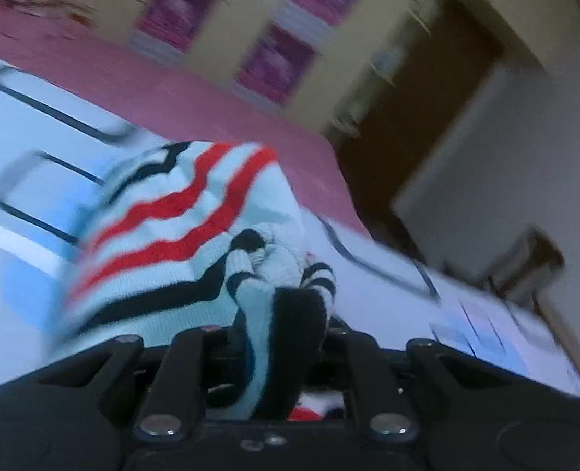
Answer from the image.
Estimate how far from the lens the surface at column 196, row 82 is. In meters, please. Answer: 1.65 m.
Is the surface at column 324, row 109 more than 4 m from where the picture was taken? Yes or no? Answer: No.
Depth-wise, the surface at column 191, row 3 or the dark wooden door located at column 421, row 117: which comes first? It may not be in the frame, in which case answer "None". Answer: The surface at column 191, row 3.
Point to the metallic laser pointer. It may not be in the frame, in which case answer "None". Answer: None
